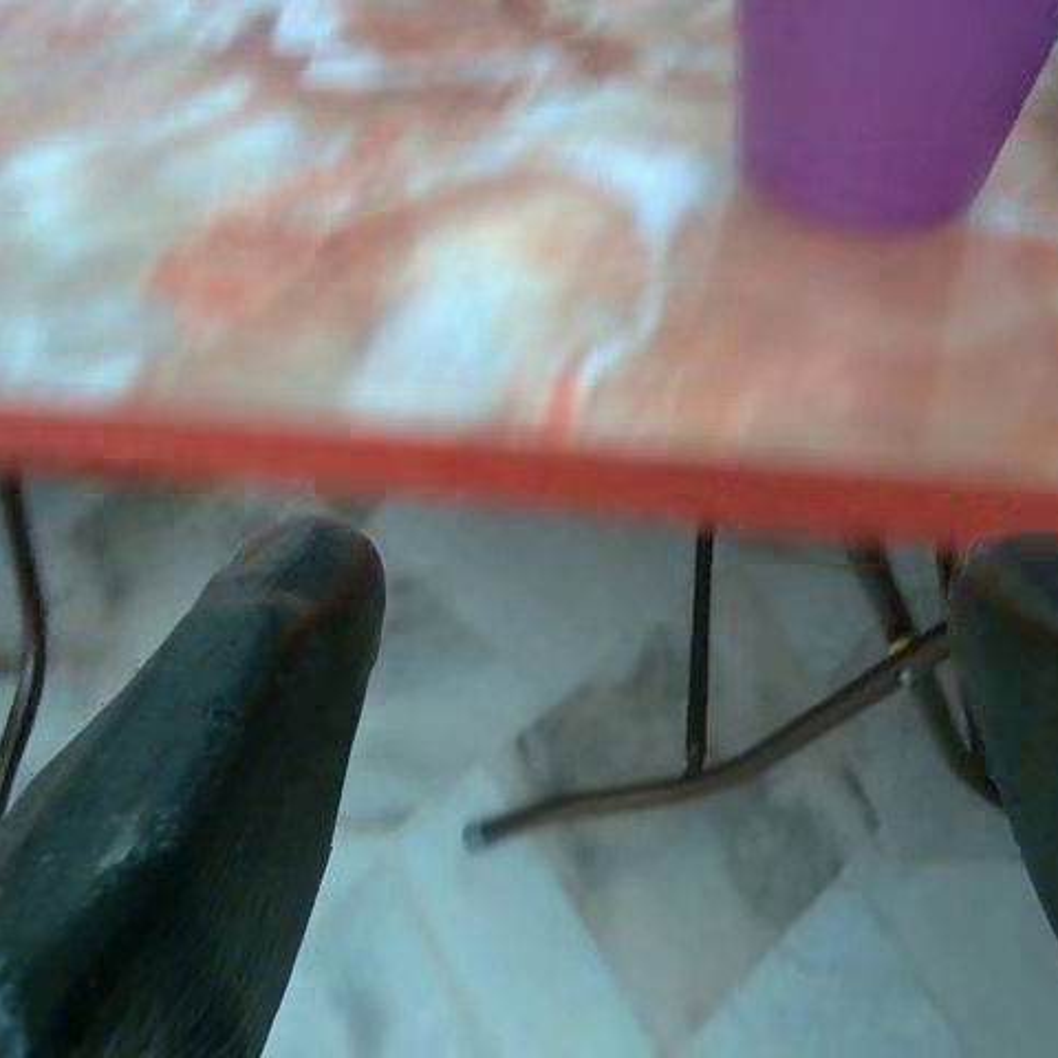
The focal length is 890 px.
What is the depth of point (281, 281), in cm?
19.1
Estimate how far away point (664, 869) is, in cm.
81.5
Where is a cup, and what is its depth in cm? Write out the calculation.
Location: (893, 100)
Edge pixels: (741, 116), (1017, 116)
Apparent size = 1017 - 741 = 276 px
True size ≈ 5.6 cm
Distance = focal length × true size / apparent size = 890 × 5.6 / 276 = 18.1 cm
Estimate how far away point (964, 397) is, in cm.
16.5
